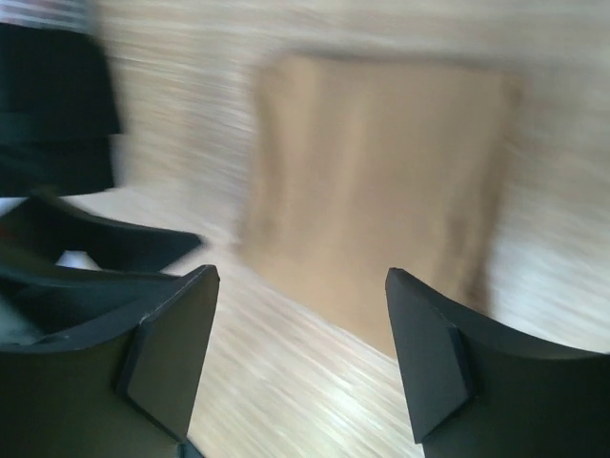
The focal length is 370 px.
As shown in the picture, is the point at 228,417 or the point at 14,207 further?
the point at 228,417

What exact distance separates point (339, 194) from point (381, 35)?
0.322 ft

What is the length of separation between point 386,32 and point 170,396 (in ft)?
0.668

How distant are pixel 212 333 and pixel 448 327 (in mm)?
367

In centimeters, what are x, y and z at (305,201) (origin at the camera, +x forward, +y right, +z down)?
(27.5, -0.1, -2.0)

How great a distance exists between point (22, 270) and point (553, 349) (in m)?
0.218

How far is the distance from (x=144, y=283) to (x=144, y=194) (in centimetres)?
25.6

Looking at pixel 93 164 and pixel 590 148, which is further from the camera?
pixel 93 164

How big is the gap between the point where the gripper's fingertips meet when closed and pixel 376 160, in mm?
110

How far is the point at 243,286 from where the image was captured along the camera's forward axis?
13.82 inches

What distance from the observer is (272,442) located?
38.8cm

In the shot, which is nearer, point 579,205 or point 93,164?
point 579,205

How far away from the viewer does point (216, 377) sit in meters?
0.430

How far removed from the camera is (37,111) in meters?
0.373

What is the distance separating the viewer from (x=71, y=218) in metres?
0.256

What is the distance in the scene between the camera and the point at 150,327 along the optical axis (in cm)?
8.6

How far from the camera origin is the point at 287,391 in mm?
349

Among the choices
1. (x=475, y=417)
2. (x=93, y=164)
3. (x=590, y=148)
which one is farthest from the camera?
(x=93, y=164)

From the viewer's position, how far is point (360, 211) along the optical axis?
9.67 inches

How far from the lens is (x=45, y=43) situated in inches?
14.52

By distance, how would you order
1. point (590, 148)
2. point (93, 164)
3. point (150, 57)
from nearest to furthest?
point (590, 148) < point (150, 57) < point (93, 164)

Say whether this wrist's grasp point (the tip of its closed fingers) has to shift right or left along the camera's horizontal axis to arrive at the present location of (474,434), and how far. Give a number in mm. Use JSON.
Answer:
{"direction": "right", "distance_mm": 37}

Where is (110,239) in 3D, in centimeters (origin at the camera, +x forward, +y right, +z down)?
(26.7, -14.2, 0.8)

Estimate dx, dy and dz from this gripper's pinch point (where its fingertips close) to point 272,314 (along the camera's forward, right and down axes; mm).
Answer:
(185, -28, 59)

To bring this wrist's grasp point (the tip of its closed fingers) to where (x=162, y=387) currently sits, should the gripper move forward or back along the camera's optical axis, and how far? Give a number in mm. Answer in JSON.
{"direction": "back", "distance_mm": 55}

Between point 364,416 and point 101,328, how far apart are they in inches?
10.27

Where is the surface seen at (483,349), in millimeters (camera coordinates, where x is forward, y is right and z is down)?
(69, 33, 22)
